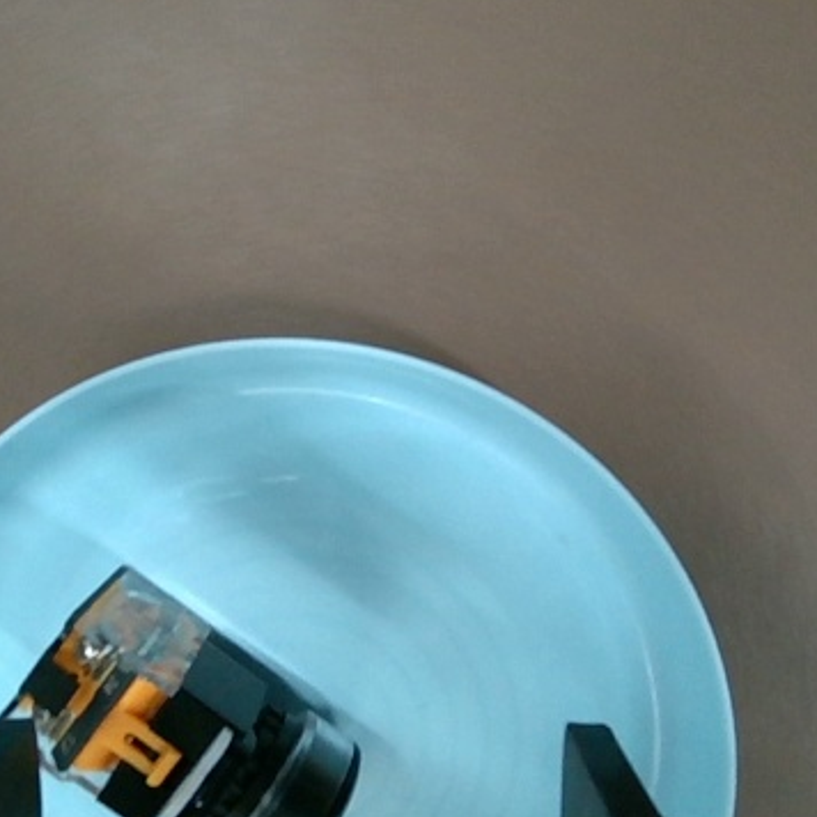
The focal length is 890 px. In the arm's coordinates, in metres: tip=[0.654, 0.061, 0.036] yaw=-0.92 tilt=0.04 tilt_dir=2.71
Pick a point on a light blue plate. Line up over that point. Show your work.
Light blue plate: pixel (366, 515)
Going straight down, the gripper lands at: (309, 723)
Error right in the image ≈ 0.012 m
Error up in the image ≈ 0.040 m
Image right, in the arm's axes = (cos(yaw), sin(yaw)) = (cos(-0.92), sin(-0.92)) = (0.606, -0.796)
Image up, in the arm's axes = (-sin(yaw), cos(yaw)) = (0.796, 0.606)
Move = error right * image right + error up * image up = 0.012 * (0.606, -0.796) + 0.040 * (0.796, 0.606) = (0.039, 0.015) m
New position = tip + move = (0.654, 0.061) + (0.039, 0.015) = (0.693, 0.076) m
Distance to move = sqrt(0.039^2 + 0.015^2) = 0.042 m
Lined up already (within 0.02 m)? 0.042 >= 0.02, so no
